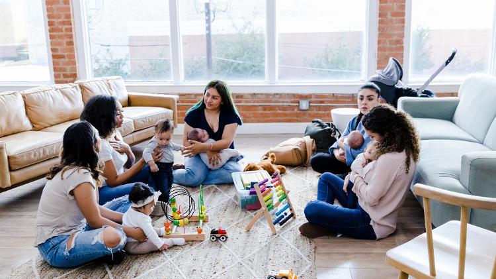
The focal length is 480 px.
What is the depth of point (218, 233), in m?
3.219
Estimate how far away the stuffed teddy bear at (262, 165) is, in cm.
441.0
